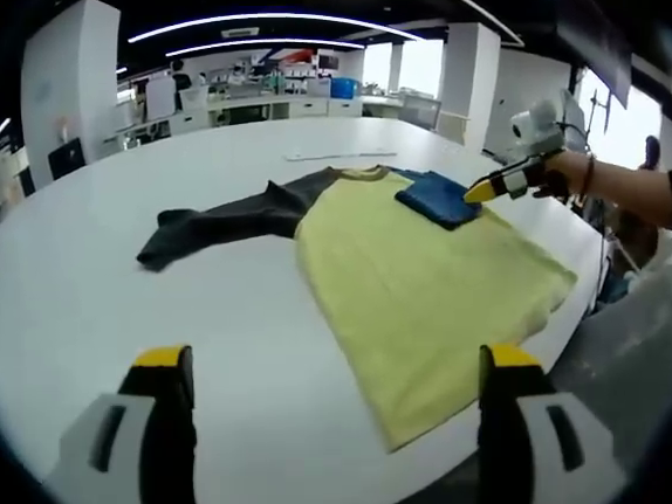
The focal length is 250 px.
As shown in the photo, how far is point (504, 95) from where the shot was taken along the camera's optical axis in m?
3.364

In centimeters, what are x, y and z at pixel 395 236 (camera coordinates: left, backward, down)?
(-7.6, -31.2, -1.9)

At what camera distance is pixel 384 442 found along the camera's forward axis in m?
0.129

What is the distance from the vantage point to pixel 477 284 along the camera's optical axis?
0.819 ft

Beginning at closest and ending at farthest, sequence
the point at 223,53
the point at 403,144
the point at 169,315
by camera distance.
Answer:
the point at 169,315
the point at 403,144
the point at 223,53

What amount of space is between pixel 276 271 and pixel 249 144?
0.546 m

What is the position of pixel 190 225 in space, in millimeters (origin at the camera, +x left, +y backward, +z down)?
(183, -271, -33)

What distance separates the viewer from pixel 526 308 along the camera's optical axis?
0.221 m

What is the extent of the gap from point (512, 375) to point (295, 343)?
16.2 cm

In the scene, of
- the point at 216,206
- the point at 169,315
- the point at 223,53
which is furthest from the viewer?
the point at 223,53

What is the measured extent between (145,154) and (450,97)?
4752 mm

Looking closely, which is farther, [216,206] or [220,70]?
[220,70]

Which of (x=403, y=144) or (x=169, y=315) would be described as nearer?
(x=169, y=315)

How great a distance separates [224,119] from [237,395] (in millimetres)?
3371

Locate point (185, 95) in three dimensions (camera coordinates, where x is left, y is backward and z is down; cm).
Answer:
(140.9, -164.1, -145.8)

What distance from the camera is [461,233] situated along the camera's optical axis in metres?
0.330

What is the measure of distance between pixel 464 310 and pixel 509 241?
0.196 meters

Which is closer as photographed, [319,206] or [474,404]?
[474,404]

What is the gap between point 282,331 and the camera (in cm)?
19.9

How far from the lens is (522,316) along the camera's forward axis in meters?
0.212

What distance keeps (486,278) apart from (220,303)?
295 mm

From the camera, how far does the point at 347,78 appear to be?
7.544 feet

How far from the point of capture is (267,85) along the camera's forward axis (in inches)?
182.24
